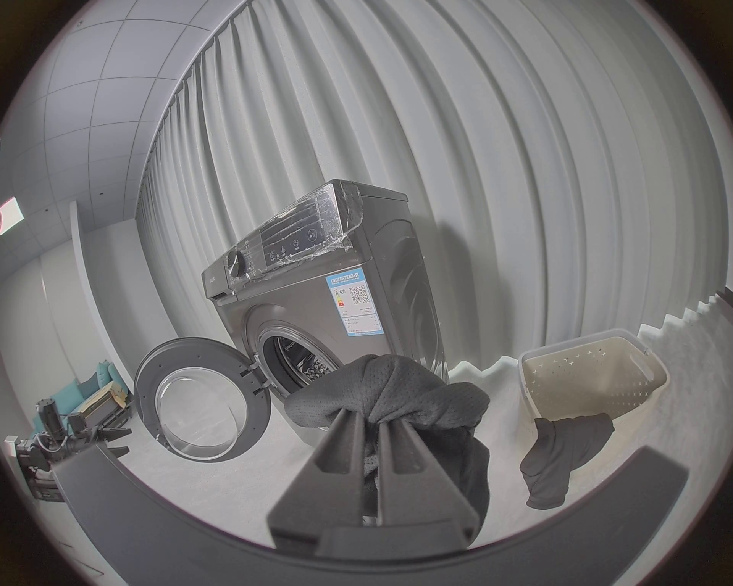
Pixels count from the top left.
Of the point at x=415, y=274 and the point at x=484, y=279, which has the smaller depth?
point at x=415, y=274
Now find how far the point at x=494, y=445 is from the point at x=504, y=444. [meters]
0.035
When you look at this picture and think about how far things are from the camera, which would you say is nearer, the point at x=504, y=444 or the point at x=548, y=280?
point at x=504, y=444
depth from camera for the point at x=378, y=179
[meters]
0.717
I'd like the distance from the camera to the point at x=317, y=348. [meters]
0.404
I want to know how far the point at x=494, y=445 is from the camera. [meters]
0.507
